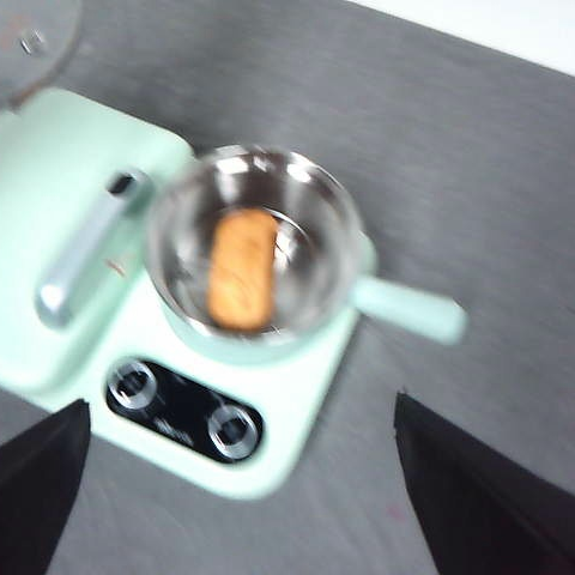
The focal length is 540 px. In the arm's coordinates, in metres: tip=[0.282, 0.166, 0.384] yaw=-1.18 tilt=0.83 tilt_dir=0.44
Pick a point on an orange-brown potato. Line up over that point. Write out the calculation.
Orange-brown potato: pixel (241, 270)
Going straight down, the gripper lands at: (261, 513)
Offset right in the image ≈ -0.011 m
Offset up in the image ≈ 0.148 m
Image right, in the arm's axes = (cos(yaw), sin(yaw)) = (cos(-1.18), sin(-1.18)) = (0.381, -0.925)
Image up, in the arm's axes = (-sin(yaw), cos(yaw)) = (0.925, 0.381)
Move = offset right × image right + offset up × image up = -0.011 × (0.381, -0.925) + 0.148 × (0.925, 0.381) = (0.133, 0.067) m
Target = tip + move = (0.282, 0.166) + (0.133, 0.067) = (0.415, 0.233) m
Length of the move = √(0.133² + 0.067²) = 0.149 m
Lined up before moving (within 0.02 m)? 0.149 ≥ 0.02, so no
